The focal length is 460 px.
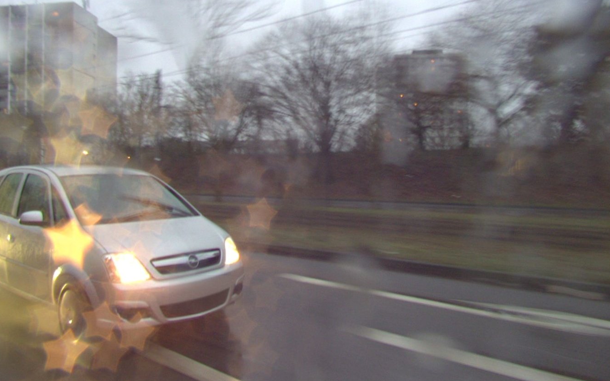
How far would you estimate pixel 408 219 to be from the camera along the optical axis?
13.5 meters

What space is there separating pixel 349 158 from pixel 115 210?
115 ft

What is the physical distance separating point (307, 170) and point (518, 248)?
32.1m

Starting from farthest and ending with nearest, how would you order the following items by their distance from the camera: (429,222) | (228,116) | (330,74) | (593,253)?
(330,74), (228,116), (429,222), (593,253)

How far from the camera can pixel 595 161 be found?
28.9 m

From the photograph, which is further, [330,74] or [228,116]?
[330,74]

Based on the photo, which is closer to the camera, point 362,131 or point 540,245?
point 540,245

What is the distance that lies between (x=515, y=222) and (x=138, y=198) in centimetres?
1091

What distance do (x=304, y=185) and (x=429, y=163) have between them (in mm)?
9748

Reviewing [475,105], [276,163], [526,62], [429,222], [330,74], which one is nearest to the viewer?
[429,222]

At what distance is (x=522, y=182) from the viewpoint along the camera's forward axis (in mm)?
28735

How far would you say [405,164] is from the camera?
35.6 meters

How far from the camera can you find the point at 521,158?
3146cm

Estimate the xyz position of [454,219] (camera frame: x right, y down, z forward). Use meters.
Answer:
(4.41, 0.81, 13.80)

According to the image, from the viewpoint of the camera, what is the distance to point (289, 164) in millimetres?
42381

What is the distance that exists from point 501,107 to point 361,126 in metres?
14.2

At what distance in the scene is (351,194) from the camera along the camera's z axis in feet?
108

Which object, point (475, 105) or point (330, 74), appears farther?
point (475, 105)

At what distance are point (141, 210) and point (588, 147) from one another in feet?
106

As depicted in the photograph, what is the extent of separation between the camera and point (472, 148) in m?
35.1

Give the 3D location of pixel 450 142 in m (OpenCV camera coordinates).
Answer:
(13.15, -4.31, 42.19)

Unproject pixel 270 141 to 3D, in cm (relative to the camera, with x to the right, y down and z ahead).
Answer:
(-388, -533, 5011)

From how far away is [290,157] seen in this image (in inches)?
1721
